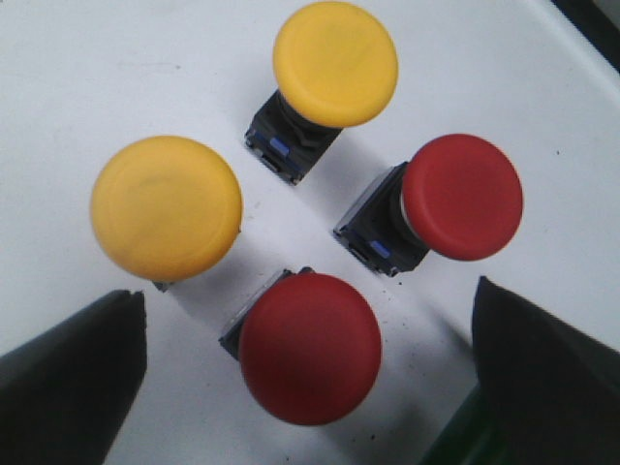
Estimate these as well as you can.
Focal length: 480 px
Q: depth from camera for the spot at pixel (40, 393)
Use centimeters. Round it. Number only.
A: 8
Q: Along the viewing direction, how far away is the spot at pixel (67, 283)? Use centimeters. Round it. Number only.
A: 18
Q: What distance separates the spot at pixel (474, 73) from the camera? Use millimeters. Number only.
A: 239
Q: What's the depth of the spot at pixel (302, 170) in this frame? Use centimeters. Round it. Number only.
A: 19
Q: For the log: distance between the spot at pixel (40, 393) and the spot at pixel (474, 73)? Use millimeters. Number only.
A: 227
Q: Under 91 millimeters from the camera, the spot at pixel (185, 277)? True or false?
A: False.
